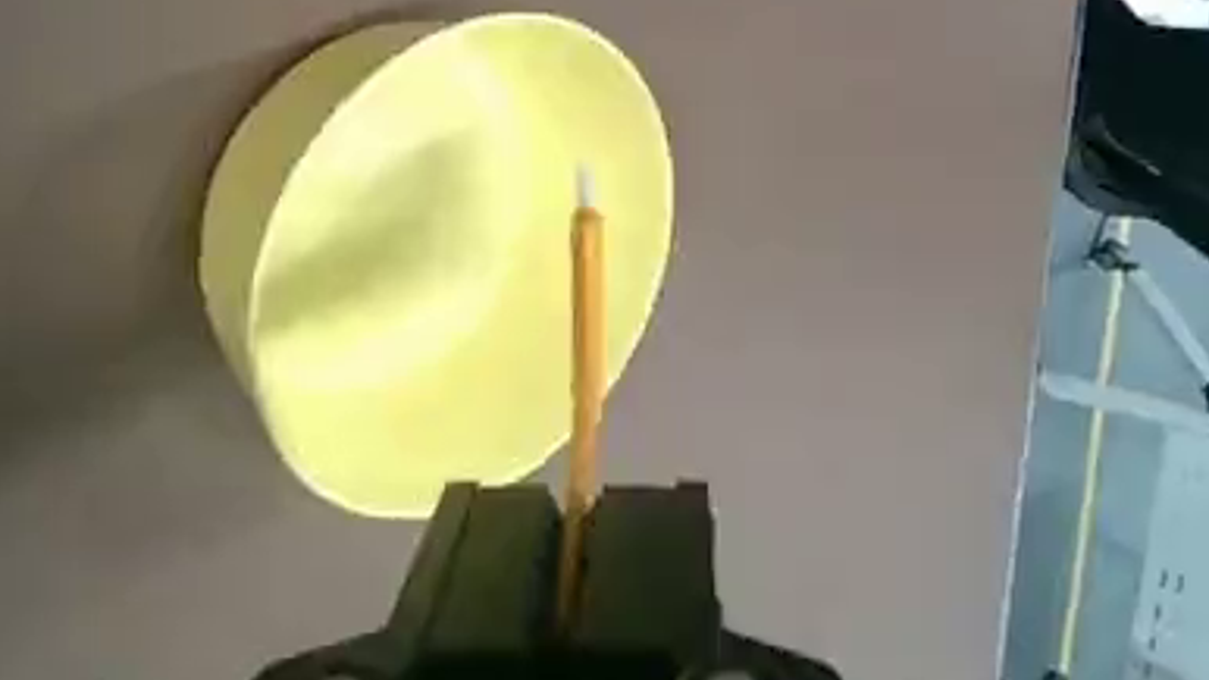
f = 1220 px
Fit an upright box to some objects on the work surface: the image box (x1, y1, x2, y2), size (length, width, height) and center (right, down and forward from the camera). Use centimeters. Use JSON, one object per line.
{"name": "yellow bowl", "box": [200, 13, 673, 517], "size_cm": [11.5, 11.2, 4.6], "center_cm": [-4.2, -2.3, 28.9]}

